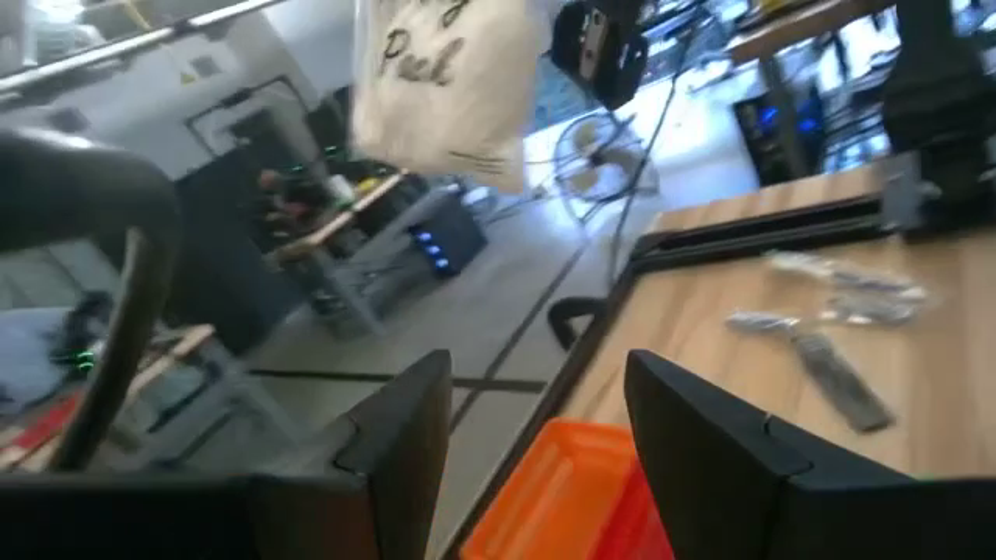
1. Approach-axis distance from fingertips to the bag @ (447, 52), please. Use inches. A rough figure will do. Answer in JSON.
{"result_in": 4}
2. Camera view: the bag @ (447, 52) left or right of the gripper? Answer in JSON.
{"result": "left"}
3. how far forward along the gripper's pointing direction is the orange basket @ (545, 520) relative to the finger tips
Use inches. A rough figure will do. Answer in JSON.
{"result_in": 11}
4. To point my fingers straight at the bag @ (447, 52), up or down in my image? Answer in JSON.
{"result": "up"}
